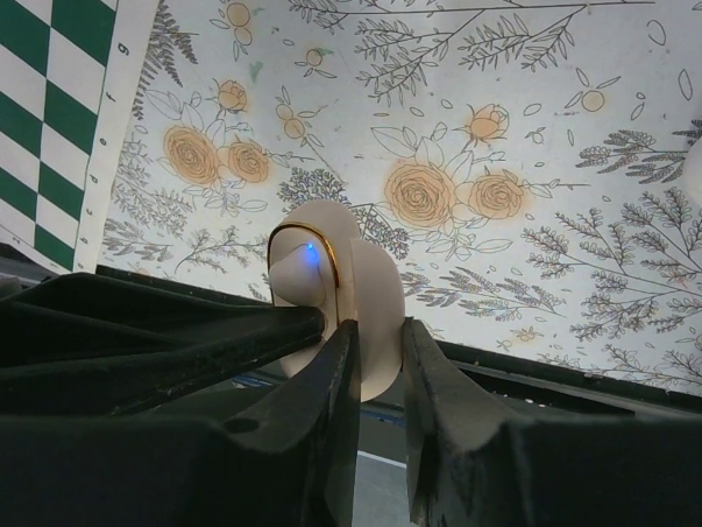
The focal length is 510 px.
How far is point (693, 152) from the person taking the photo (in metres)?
0.20

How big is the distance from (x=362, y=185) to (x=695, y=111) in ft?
0.53

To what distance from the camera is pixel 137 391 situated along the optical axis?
11.7 cm

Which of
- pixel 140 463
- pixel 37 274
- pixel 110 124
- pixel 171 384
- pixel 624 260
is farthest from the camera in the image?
pixel 37 274

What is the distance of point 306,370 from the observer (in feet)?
0.33

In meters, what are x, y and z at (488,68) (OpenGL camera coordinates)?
(0.061, 0.087, -0.220)

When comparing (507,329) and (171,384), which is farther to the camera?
(507,329)

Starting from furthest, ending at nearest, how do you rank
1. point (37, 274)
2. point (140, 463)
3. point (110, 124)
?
point (37, 274) → point (110, 124) → point (140, 463)

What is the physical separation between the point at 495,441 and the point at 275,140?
26.9cm

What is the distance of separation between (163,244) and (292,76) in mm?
185

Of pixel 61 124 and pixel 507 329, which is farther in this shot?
pixel 61 124

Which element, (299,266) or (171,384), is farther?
(299,266)

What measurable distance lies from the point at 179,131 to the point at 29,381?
0.24 metres

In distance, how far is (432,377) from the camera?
0.309ft

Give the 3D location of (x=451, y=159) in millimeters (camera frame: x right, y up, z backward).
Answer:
(51, 53, -254)

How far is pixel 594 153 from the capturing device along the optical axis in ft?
0.73

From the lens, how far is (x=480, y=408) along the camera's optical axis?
79mm

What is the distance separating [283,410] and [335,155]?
216 mm

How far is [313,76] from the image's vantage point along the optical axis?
0.26 meters

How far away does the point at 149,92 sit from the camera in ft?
0.99

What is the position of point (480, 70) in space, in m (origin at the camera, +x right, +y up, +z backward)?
(0.058, 0.086, -0.222)

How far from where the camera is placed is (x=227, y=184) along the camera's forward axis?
12.74 inches

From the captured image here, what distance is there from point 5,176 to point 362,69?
1.045 feet
